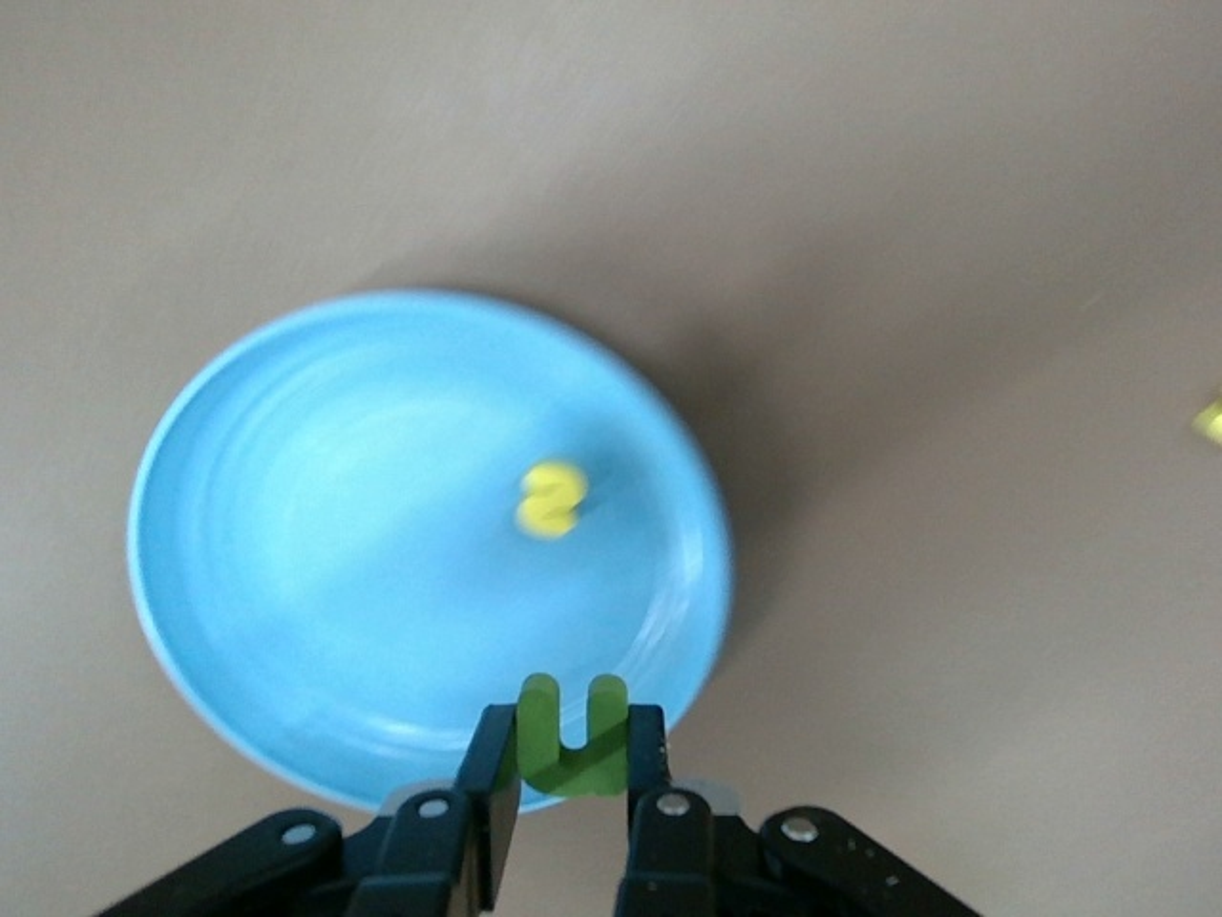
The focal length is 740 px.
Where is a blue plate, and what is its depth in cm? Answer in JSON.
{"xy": [346, 587], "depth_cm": 26.8}
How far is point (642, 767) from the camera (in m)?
0.132
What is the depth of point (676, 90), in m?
0.221
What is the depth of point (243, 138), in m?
0.222
